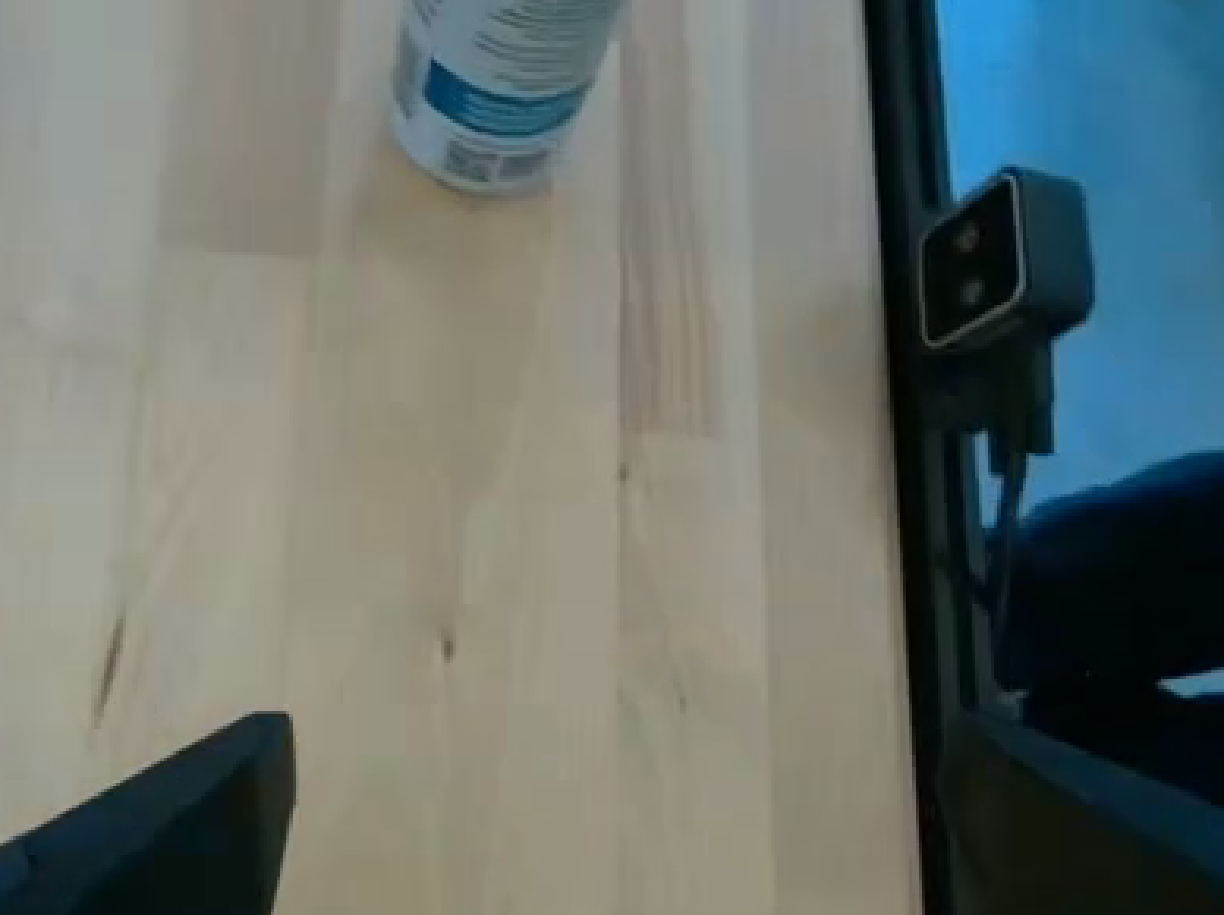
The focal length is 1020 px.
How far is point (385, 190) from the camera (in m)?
0.312
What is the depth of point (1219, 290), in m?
1.501
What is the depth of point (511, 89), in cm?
26.8
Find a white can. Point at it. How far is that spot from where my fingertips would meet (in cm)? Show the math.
Where the fingertips would meet: pixel (610, 755), depth: about 11.0 cm
White can: pixel (495, 58), depth: about 25.9 cm
Ahead = object depth - fingertip depth = 25.9 - 11.0 = 14.9 cm
Right of the fingertips: about -1.5 cm
Down from the fingertips: about -15.2 cm
Total distance = sqrt(ahead^2 + right^2 + down^2) = sqrt(14.9^2 + (-1.5)^2 + (-15.2)^2) = 21.3 cm
